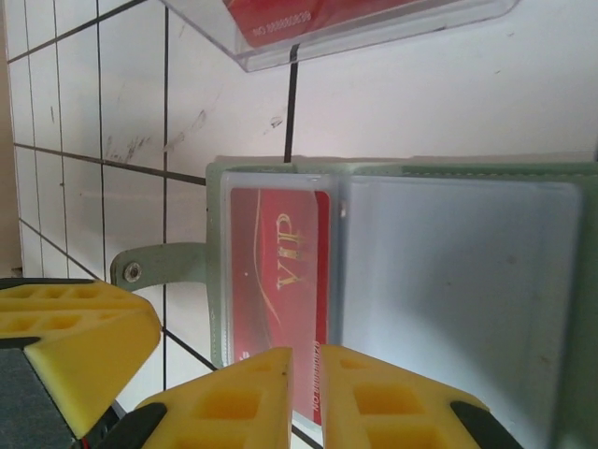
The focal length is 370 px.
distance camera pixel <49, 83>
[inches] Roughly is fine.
14
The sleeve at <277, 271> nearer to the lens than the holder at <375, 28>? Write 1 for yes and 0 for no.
0
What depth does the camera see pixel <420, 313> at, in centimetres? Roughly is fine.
11
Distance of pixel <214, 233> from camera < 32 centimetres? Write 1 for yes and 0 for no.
1
